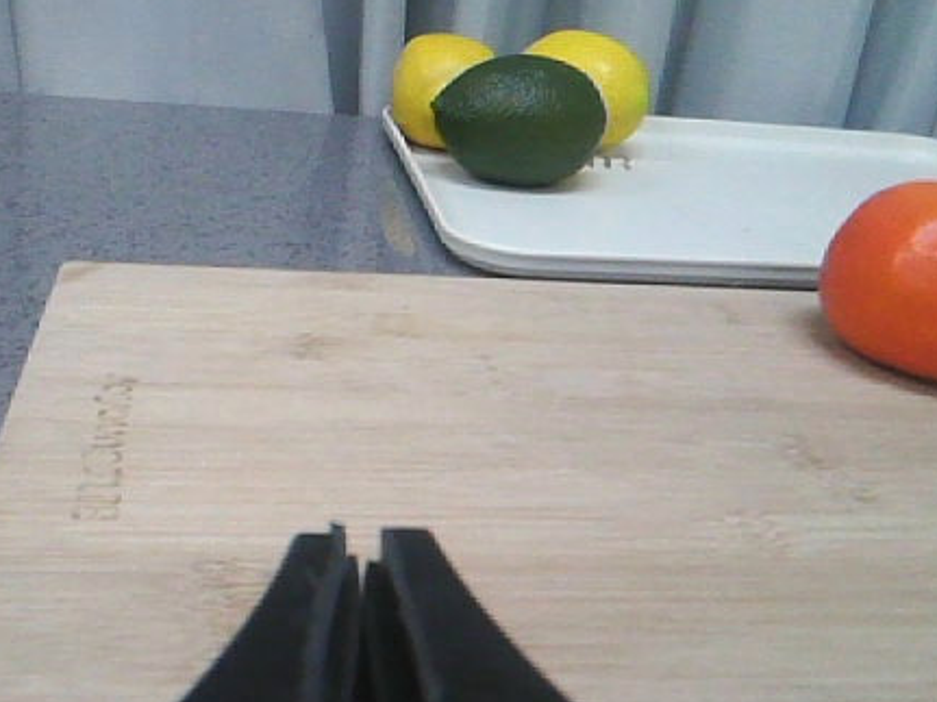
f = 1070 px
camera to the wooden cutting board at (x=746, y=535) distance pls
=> 25.0 cm
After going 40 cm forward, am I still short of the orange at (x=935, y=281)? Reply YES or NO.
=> NO
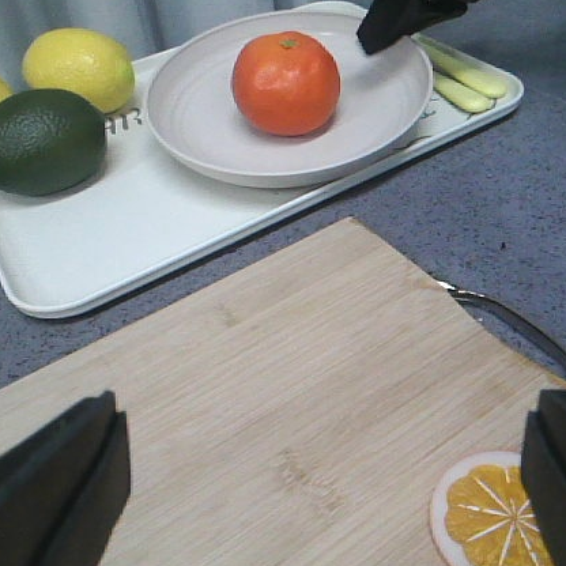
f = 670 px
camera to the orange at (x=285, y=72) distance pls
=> 43.3 cm
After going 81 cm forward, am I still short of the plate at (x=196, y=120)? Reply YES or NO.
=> NO
